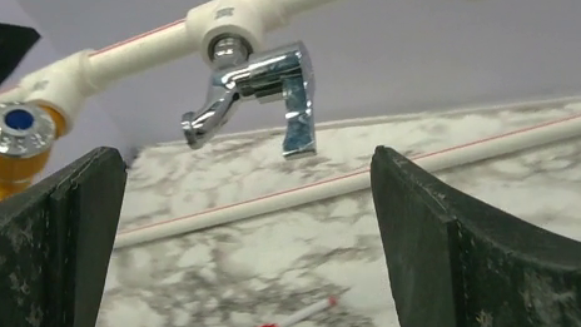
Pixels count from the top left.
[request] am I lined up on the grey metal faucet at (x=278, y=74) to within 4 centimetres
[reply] no
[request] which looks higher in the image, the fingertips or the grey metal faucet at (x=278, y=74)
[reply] the grey metal faucet at (x=278, y=74)
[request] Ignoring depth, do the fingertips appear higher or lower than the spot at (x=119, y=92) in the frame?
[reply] lower
